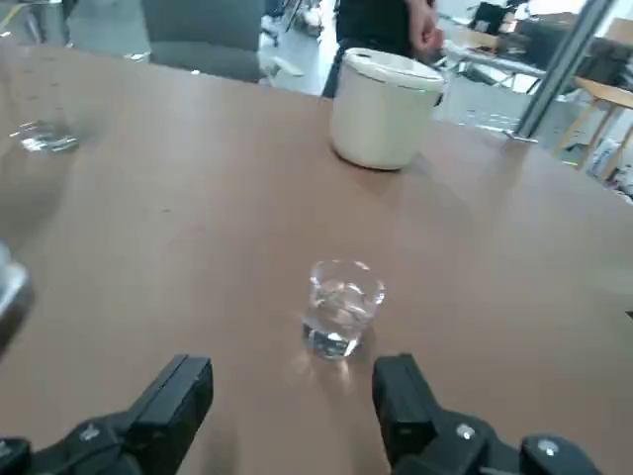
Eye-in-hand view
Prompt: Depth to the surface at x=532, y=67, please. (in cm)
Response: Depth: 248 centimeters.

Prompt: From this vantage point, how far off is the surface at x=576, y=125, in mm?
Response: 2643 millimeters or so.

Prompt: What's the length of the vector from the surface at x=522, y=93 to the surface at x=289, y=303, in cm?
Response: Somewhere around 294 centimeters.

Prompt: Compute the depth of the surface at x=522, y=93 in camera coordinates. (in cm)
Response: 264 centimeters.

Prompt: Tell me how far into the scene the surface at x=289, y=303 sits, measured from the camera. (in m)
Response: Estimated at 0.31 meters.

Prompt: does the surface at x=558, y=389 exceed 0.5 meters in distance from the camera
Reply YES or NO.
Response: NO

